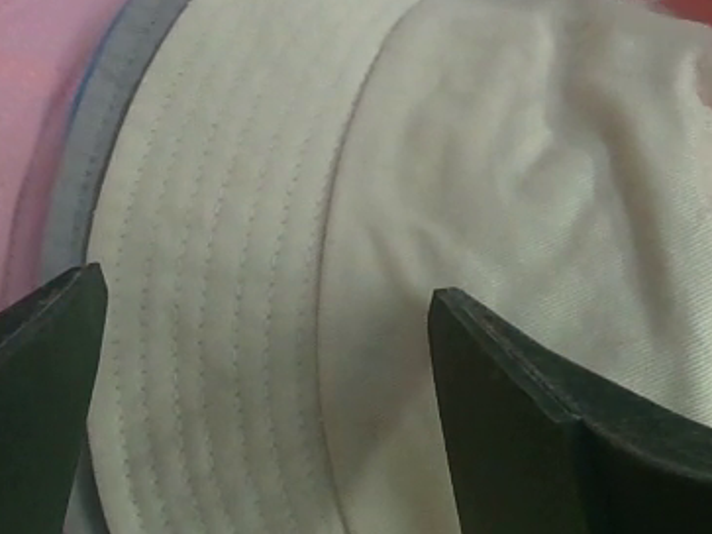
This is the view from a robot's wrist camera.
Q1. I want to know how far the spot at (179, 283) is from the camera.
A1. 16.4 cm

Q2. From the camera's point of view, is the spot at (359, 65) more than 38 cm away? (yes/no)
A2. no

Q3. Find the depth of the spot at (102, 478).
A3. 16.5 cm

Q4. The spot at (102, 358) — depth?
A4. 16.2 cm

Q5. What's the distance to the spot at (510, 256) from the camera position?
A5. 15.5 cm

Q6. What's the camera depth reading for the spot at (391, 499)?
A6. 16.8 cm

